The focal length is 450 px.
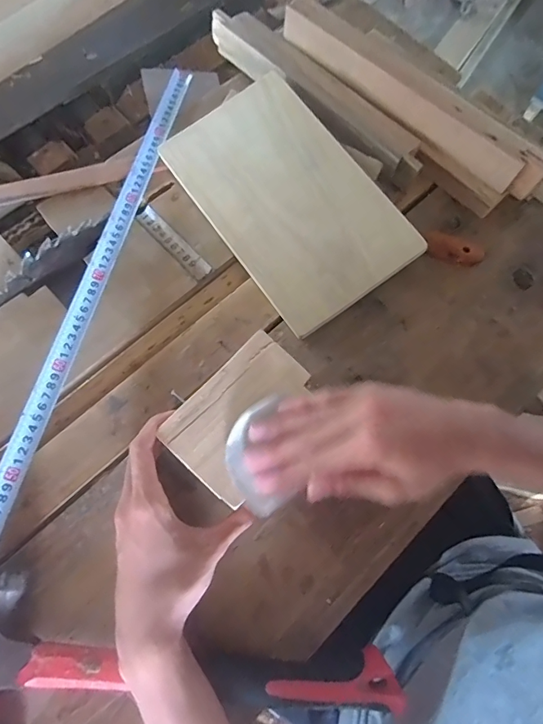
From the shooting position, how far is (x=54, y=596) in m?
0.367

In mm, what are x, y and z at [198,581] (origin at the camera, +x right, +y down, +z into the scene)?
(-53, 161, 326)

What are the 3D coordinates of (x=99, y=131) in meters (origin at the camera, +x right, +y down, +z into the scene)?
(-0.251, -0.336, 0.648)

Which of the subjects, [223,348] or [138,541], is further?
[223,348]

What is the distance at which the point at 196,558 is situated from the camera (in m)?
0.329

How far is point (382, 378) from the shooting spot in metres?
0.444

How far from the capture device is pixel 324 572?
1.281 ft

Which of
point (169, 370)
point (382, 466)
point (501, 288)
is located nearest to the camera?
point (382, 466)

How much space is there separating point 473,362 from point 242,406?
246mm

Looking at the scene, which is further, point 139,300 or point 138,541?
point 139,300

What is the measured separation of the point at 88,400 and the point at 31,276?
0.459 ft

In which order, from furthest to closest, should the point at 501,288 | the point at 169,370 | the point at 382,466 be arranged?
1. the point at 501,288
2. the point at 169,370
3. the point at 382,466

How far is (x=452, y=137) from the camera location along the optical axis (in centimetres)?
47.7

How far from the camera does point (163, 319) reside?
1.529 feet

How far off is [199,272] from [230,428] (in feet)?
0.635

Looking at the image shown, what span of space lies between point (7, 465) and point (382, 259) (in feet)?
1.273

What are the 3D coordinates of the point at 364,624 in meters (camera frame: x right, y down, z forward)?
(0.149, 0.421, 0.714)

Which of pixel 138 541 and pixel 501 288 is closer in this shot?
pixel 138 541

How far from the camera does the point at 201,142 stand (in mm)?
489

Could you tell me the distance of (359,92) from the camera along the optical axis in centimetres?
51.1

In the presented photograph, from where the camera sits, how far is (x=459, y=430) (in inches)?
13.25

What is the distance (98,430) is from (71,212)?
24.7 centimetres

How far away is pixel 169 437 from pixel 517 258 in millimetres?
418
